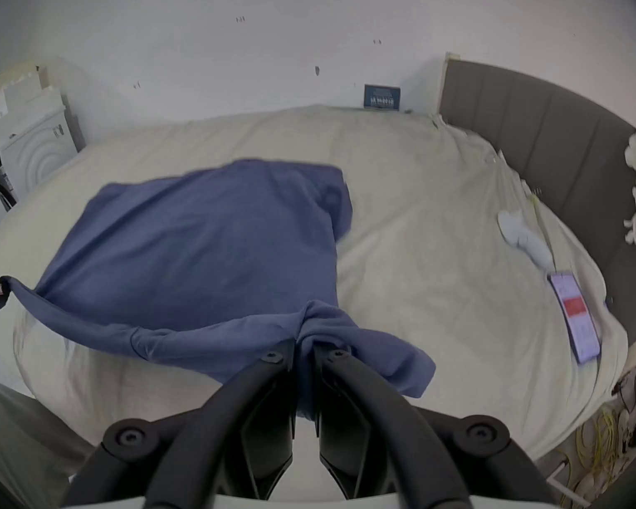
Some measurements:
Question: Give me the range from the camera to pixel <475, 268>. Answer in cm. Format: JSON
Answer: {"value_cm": 29.9}

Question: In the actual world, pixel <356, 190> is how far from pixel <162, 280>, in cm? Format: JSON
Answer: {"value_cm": 35.3}

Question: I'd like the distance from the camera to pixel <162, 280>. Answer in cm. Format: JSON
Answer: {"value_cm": 28.0}

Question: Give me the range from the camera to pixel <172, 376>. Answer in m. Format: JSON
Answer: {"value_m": 0.212}

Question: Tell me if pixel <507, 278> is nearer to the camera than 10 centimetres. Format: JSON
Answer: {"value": false}

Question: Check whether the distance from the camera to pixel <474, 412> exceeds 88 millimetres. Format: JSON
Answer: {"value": true}

